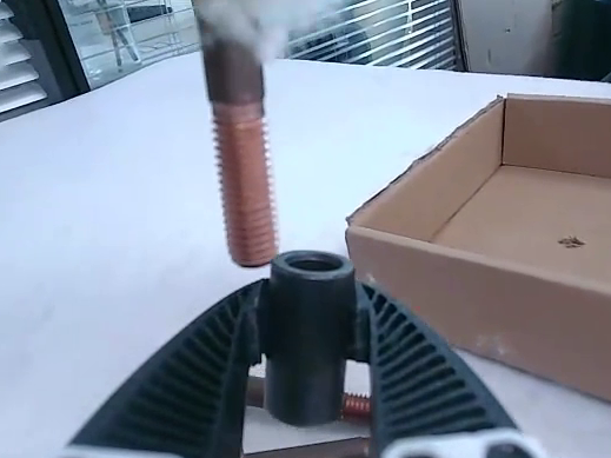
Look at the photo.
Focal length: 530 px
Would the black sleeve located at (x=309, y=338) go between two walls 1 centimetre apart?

nope

